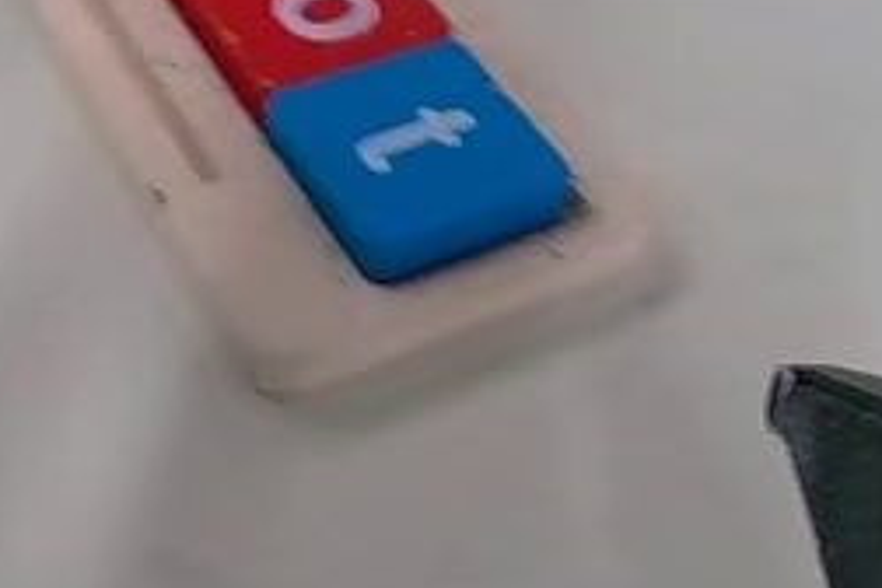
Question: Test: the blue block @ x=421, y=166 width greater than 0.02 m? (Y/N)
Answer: Y

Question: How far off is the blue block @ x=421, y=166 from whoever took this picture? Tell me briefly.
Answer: Roughly 0.179 m.

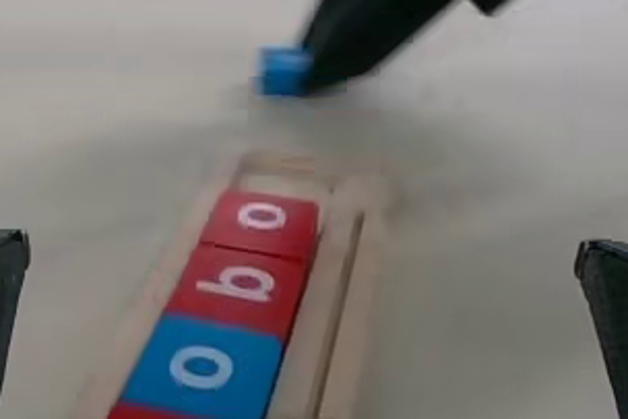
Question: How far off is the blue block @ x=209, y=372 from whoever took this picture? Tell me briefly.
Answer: Roughly 0.192 m.

